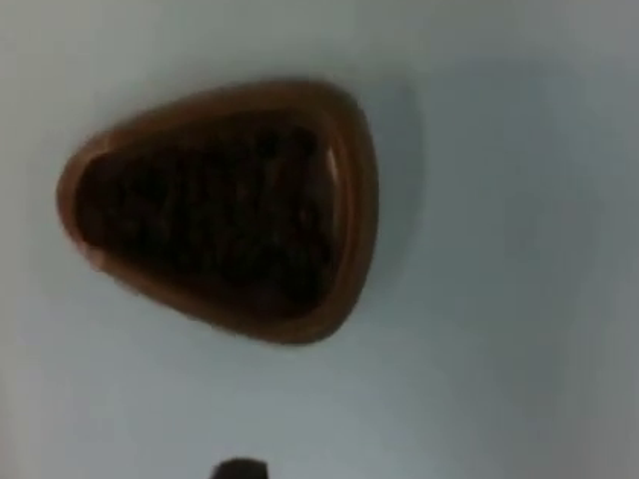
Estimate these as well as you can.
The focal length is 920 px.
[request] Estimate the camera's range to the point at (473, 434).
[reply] roughly 286 millimetres
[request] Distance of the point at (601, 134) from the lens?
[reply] roughly 281 millimetres
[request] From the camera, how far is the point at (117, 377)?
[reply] roughly 295 millimetres
